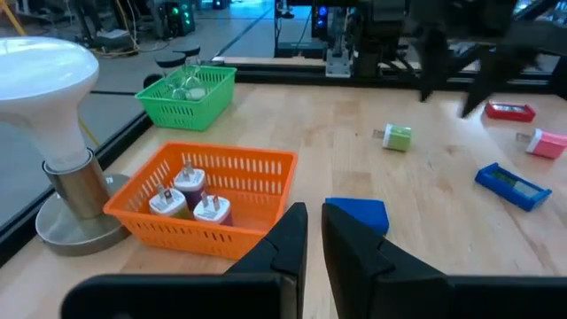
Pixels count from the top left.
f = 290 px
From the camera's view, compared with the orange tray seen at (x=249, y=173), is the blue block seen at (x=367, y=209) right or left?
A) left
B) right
B)

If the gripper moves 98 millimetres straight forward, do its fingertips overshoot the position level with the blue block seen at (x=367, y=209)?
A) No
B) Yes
A)

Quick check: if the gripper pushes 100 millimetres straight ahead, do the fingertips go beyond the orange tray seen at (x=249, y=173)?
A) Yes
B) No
B)

